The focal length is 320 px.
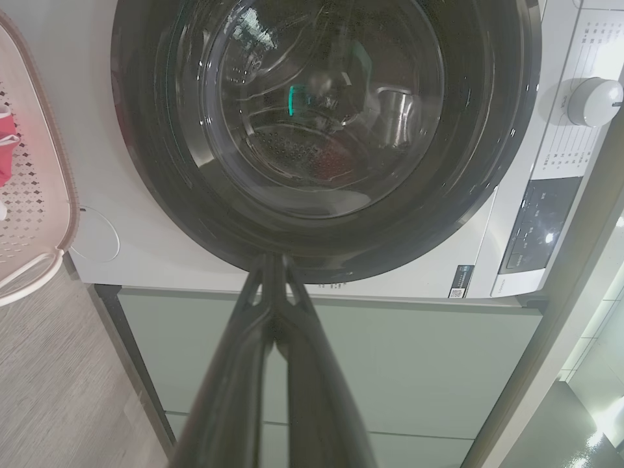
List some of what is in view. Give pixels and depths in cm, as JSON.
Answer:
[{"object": "basket", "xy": [30, 279], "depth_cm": 35.5}, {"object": "door", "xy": [159, 169], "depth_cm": 42.8}]

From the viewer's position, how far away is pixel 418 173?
444 mm

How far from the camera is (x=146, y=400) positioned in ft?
2.912

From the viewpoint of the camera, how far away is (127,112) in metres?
0.395

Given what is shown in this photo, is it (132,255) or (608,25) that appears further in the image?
(132,255)

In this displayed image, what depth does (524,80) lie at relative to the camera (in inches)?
14.31

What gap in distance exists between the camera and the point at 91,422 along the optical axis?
0.651 m

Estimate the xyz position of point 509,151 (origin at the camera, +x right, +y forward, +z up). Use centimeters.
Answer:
(23.4, 39.9, 9.8)

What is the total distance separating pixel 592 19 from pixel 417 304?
454mm

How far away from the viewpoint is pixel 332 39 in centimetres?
41.9

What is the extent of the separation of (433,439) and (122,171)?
90.9 cm

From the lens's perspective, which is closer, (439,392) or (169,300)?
(169,300)

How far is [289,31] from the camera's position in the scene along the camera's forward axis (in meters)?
0.418

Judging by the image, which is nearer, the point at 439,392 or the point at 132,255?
the point at 132,255

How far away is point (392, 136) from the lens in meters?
0.432

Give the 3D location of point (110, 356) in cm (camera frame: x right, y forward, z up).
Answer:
(-49.9, 72.8, -30.4)

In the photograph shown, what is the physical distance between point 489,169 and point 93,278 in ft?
2.276

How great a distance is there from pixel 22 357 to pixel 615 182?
3.187 ft
